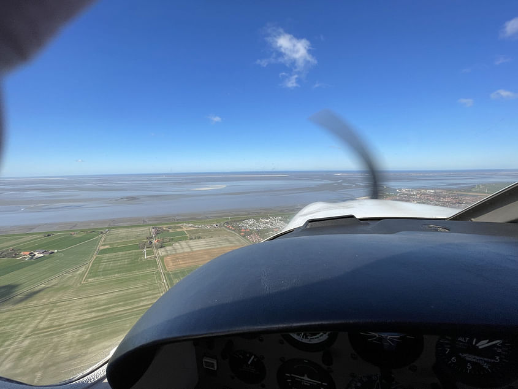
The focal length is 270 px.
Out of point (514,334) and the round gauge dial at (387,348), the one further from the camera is the round gauge dial at (387,348).
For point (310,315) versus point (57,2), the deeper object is point (57,2).
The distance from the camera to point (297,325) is 9.9 inches.
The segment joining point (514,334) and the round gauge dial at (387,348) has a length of 4.5 inches.
